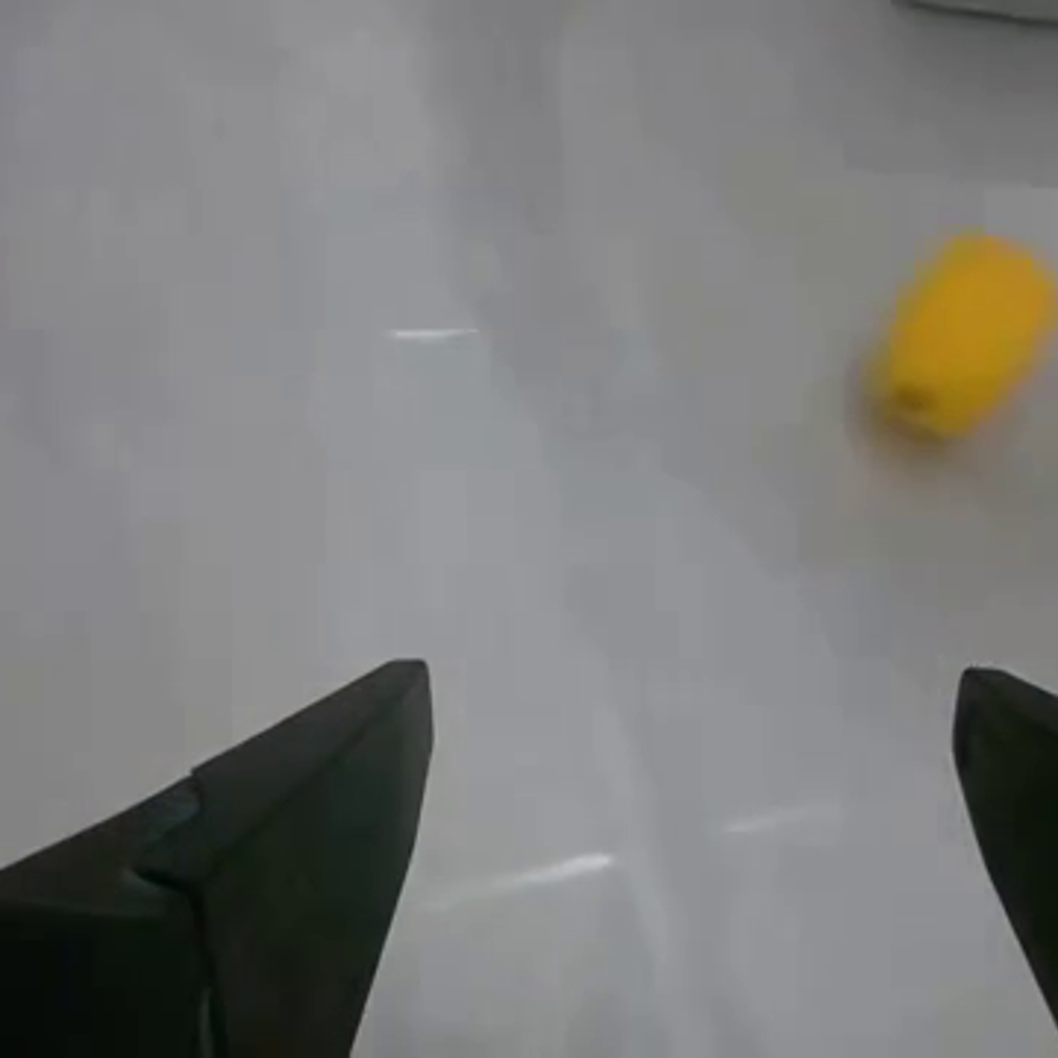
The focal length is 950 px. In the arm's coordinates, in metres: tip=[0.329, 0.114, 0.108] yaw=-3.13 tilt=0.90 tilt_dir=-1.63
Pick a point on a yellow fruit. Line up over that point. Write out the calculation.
Yellow fruit: pixel (977, 310)
Spot straight below the gripper: (610, 892)
Gap right in the image ≈ 0.099 m
Gap up in the image ≈ 0.149 m
Image right, in the arm's axes = (cos(yaw), sin(yaw)) = (cos(-3.13), sin(-3.13)) = (-1.000, -0.012)
Image up, in the arm's axes = (-sin(yaw), cos(yaw)) = (0.012, -1.000)
Move = gap right × image right + gap up × image up = 0.099 × (-1.000, -0.012) + 0.149 × (0.012, -1.000) = (-0.097, -0.150) m
New position = tip + move = (0.329, 0.114) + (-0.097, -0.150) = (0.232, -0.036) m
Distance to move = √((-0.097)² + (-0.150)²) = 0.179 m
Lined up already (within 0.02 m)? 0.179 ≥ 0.02, so no
